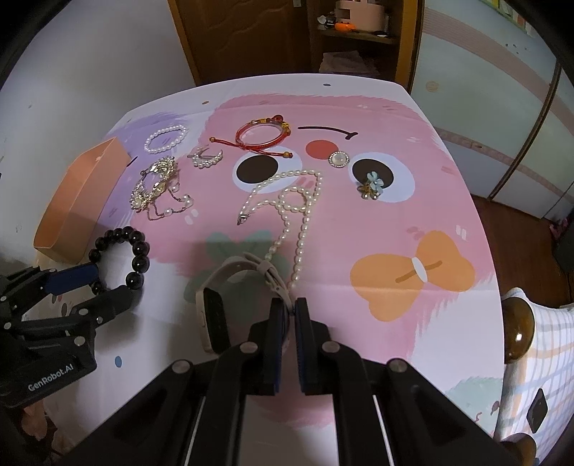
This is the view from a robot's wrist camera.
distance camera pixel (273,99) 28.0 centimeters
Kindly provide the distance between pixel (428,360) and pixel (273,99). 36.6 centimeters
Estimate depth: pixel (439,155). 20.3 centimeters
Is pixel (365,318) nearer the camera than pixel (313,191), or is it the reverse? pixel (365,318)
